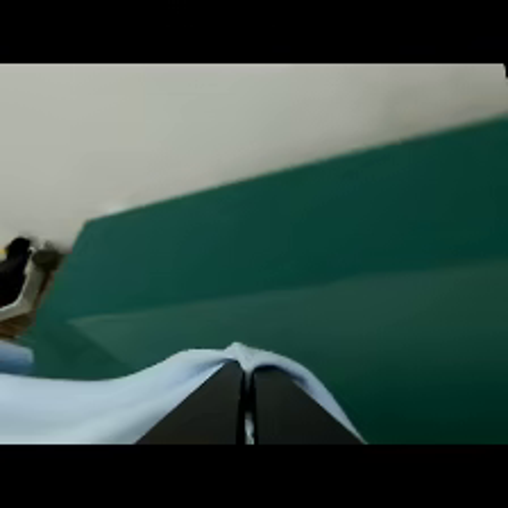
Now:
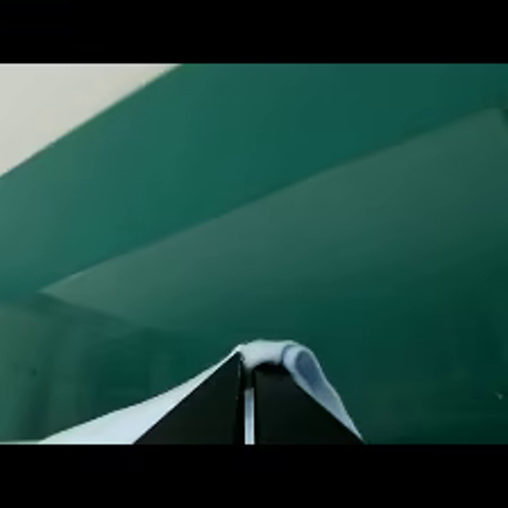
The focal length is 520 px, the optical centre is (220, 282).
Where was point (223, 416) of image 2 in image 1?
on the gripper
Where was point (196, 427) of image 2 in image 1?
on the gripper
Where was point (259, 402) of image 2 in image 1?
on the gripper
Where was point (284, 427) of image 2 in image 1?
on the gripper
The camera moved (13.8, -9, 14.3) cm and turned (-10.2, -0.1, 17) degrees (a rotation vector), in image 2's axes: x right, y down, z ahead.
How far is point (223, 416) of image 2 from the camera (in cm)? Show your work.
Same point in image 1: it moves with the camera, so can't triangulate
Estimated depth ≈ 14.2 cm
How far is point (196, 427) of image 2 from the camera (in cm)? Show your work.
Same point in image 1: it moves with the camera, so can't triangulate
Estimated depth ≈ 13.4 cm
